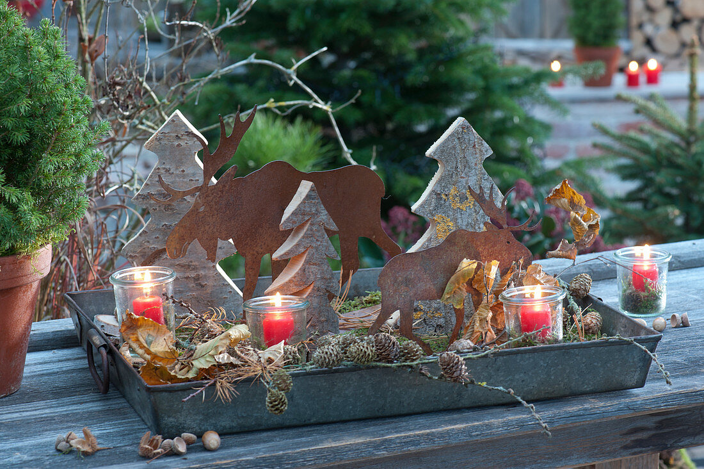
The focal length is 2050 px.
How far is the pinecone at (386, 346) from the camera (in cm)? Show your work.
Opposite edges: (386, 333), (386, 363)
True size ≈ 3.9 cm
Size in pixels = 363 − 333 = 30 px
Distance from the camera = focal length × true size ÷ size in pixels = 2050 × 3.9 ÷ 30 = 266.5 cm
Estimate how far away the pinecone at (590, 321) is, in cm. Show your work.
Opposite edges: (592, 311), (592, 334)
True size ≈ 3.2 cm
Size in pixels = 334 − 311 = 23 px
Distance from the camera = focal length × true size ÷ size in pixels = 2050 × 3.2 ÷ 23 = 285.2 cm
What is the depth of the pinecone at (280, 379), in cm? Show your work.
Opposite edges: (281, 369), (281, 391)
True size ≈ 2.9 cm
Size in pixels = 391 − 369 = 22 px
Distance from the camera = focal length × true size ÷ size in pixels = 2050 × 2.9 ÷ 22 = 270.2 cm
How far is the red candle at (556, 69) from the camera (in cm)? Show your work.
Opposite edges: (556, 59), (556, 87)
True size ≈ 8.7 cm
Size in pixels = 87 − 59 = 28 px
Distance from the camera = focal length × true size ÷ size in pixels = 2050 × 8.7 ÷ 28 = 637.0 cm
